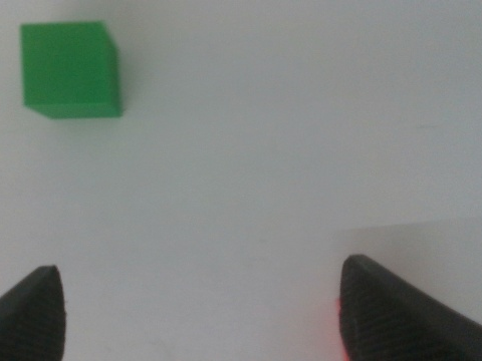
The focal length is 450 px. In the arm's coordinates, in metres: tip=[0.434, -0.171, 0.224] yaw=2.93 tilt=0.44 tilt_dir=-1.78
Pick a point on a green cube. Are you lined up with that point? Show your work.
Green cube: at (69, 56)
Spot straight below the gripper: (203, 240)
Offset right in the picture ~ -0.072 m
Offset up in the picture ~ 0.112 m
Picture right, in the arm's axes = (cos(yaw), sin(yaw)) = (cos(2.93), sin(2.93)) = (-0.978, 0.210)
Picture up, in the arm's axes = (-sin(yaw), cos(yaw)) = (-0.210, -0.978)
Move = offset right * picture right + offset up * picture up = -0.072 * (-0.978, 0.210) + 0.112 * (-0.210, -0.978) = (0.047, -0.125) m
Goal = tip + move = (0.434, -0.171) + (0.047, -0.125) = (0.481, -0.296) m
Length of the move = sqrt(0.047**2 + (-0.125)**2) = 0.134 m
Lined up (within 0.02 m)? 0.134 >= 0.02, so no
